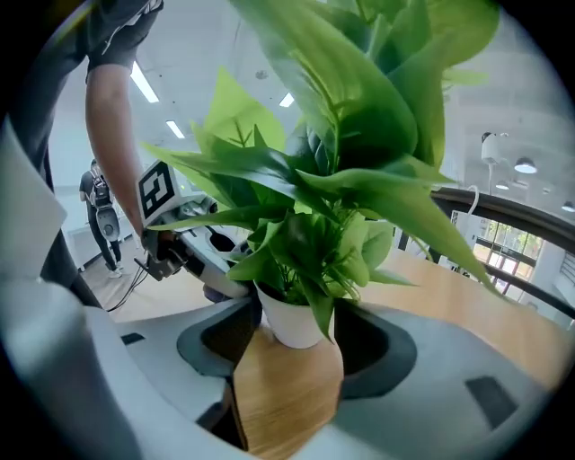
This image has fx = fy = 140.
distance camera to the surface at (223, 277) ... 5.7 inches
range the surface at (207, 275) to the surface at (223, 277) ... 0.8 inches
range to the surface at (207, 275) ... 5.5 inches
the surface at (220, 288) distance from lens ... 5.8 inches
